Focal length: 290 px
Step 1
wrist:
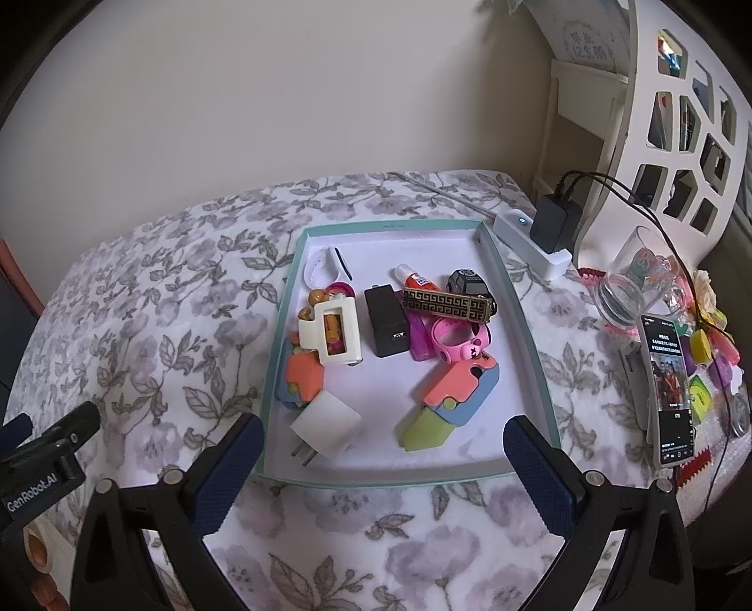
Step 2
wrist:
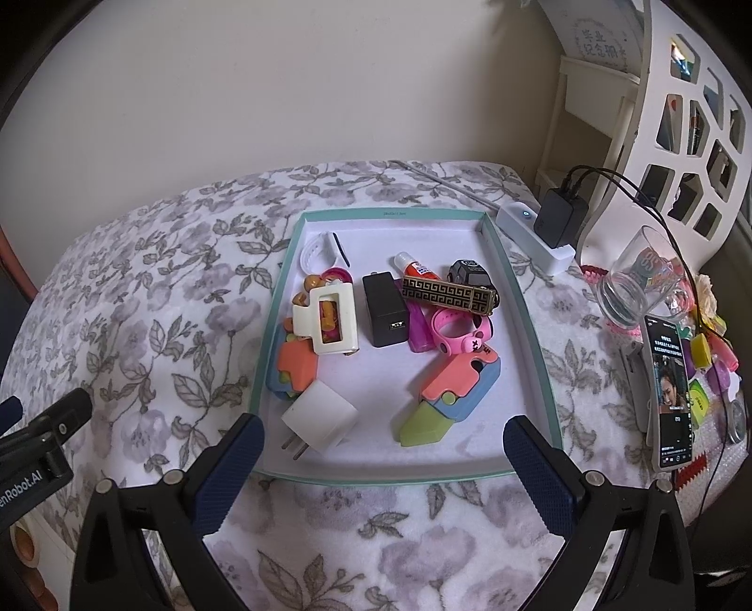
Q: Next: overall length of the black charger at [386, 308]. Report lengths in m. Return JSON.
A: {"answer_m": 0.062}
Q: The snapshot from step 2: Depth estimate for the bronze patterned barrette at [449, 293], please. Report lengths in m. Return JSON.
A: {"answer_m": 0.227}
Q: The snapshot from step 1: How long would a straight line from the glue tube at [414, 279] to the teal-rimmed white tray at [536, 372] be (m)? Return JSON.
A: {"answer_m": 0.147}
